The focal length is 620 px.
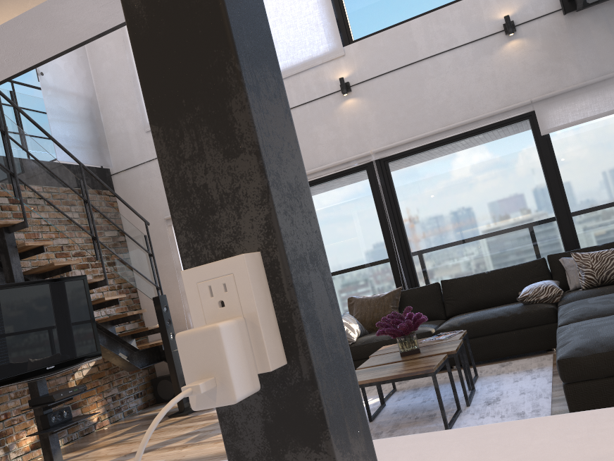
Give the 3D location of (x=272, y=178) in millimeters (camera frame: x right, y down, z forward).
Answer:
(-29, -44, 532)

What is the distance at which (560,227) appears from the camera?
19.5 ft

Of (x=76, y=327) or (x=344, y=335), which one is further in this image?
(x=76, y=327)

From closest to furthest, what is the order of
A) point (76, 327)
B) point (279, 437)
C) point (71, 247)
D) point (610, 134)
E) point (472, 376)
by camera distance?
point (279, 437) < point (472, 376) < point (76, 327) < point (610, 134) < point (71, 247)

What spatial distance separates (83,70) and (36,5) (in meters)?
5.78

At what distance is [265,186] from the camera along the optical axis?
0.52 meters

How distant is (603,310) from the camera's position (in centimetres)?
386

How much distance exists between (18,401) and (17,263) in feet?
4.80

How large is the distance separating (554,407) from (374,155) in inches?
145

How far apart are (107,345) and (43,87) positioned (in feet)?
9.85

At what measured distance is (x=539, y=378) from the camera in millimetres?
4042

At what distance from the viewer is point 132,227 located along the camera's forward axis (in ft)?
20.8

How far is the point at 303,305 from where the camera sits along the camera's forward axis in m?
0.52

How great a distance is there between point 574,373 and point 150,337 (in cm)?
574

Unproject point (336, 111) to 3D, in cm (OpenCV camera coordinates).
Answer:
(31, -127, 670)

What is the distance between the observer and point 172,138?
0.55 m

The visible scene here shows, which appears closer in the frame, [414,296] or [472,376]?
[472,376]

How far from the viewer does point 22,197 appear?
506 centimetres

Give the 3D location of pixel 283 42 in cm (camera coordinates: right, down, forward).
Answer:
(-26, -206, 691)

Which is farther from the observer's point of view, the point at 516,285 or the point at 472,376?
the point at 516,285

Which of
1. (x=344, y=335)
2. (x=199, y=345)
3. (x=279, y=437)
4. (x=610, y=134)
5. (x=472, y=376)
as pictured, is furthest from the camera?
(x=610, y=134)

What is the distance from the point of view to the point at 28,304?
4912 mm

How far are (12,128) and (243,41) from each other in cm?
531
